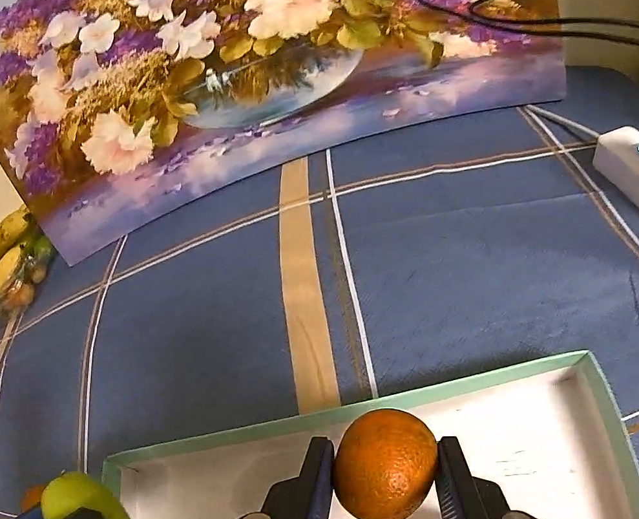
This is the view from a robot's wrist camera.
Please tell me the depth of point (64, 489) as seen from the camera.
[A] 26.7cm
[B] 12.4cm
B
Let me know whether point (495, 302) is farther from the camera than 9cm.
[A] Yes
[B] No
A
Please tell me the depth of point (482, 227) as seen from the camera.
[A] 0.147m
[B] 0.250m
B
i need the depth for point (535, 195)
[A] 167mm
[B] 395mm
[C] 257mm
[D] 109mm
C
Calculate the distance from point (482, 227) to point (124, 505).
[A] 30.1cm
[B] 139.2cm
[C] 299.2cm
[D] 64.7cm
A
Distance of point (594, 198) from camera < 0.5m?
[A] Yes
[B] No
A
